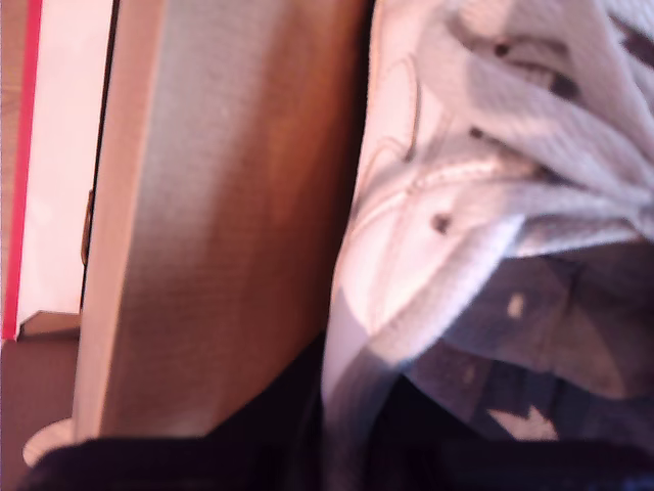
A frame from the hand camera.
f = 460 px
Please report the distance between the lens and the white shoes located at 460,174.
Roughly 85 mm.
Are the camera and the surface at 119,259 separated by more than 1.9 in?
yes
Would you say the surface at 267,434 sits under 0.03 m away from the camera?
no
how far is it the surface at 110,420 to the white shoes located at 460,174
Estimated: 103 mm.
